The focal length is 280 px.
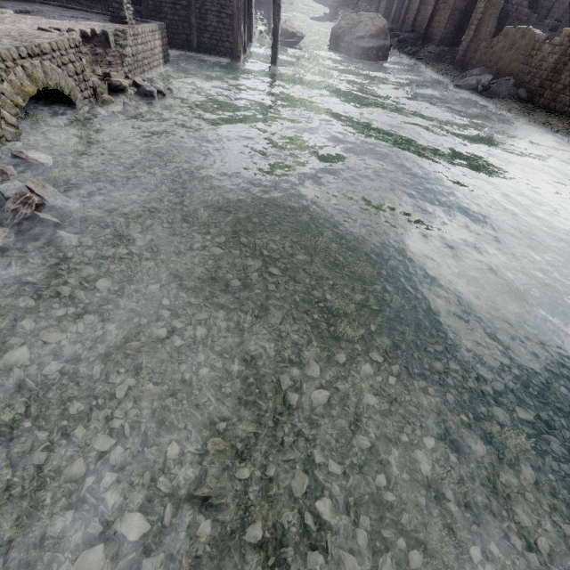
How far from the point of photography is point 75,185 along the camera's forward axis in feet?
20.0

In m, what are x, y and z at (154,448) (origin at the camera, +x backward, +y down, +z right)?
(-3.12, 1.79, -1.43)

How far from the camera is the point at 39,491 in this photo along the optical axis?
2.70 m

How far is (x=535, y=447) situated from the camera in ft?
12.9

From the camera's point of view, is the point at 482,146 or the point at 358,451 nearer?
the point at 358,451

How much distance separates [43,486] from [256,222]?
5.37m

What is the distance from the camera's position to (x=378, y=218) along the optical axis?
7.73 metres

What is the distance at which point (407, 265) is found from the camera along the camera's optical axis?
251 inches

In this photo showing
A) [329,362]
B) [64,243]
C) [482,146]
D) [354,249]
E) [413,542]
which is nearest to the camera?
[413,542]

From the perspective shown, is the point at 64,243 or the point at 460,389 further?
the point at 64,243

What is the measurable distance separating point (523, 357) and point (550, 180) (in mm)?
11038

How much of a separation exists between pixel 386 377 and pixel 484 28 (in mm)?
33250

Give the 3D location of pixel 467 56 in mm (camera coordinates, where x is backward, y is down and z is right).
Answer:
(-25422, -20377, 16246)

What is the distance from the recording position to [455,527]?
123 inches

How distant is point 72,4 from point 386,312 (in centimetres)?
2449

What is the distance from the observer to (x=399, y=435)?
369cm

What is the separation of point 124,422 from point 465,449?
4265 mm

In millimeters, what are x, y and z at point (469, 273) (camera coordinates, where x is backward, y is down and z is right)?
(-6582, -257, 4268)

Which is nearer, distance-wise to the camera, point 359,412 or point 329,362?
point 359,412

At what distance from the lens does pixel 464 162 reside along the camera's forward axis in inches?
479

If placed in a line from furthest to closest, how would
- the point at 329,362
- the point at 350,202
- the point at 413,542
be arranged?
the point at 350,202 → the point at 329,362 → the point at 413,542

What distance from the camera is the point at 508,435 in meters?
3.97

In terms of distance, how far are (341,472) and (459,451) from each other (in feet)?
5.43
